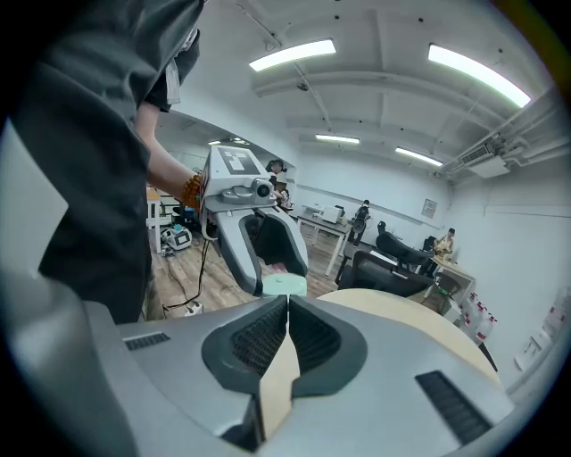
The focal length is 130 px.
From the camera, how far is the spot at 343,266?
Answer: The spot at 343,266 sits about 1.251m away.
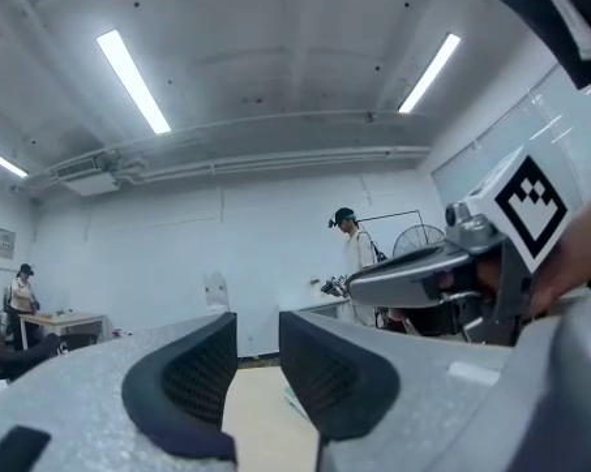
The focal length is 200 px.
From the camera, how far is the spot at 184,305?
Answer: The spot at 184,305 sits about 2.439m away.
